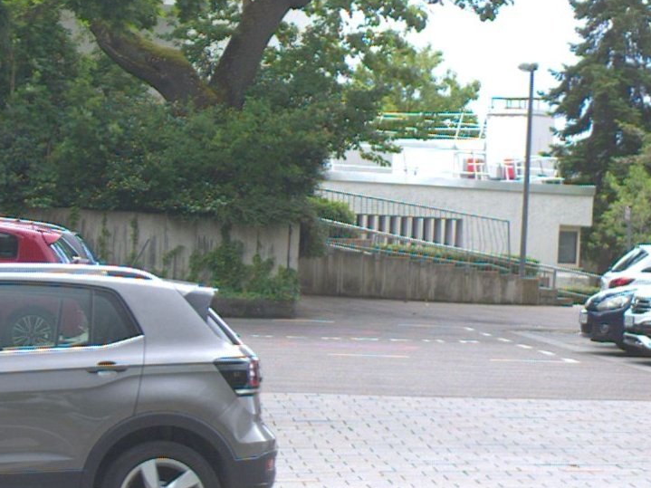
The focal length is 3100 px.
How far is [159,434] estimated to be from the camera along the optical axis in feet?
53.6

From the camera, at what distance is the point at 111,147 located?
1979 inches

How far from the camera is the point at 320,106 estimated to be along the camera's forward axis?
5311cm

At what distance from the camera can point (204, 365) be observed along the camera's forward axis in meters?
16.5

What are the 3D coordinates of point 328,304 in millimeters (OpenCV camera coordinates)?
(47, 959, 49719)

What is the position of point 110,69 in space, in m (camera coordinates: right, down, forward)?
(-3.72, -3.01, 53.83)

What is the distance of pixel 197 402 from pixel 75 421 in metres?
0.66

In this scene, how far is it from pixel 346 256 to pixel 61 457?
39957 millimetres

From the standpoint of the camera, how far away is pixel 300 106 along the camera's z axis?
51940 mm

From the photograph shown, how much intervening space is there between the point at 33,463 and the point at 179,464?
0.79m

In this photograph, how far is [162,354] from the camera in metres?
16.4

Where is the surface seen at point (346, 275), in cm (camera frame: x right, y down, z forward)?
(37, 56, 5618)

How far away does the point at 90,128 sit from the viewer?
53.1 m

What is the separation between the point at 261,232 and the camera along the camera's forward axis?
50424 millimetres

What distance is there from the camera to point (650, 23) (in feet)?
263
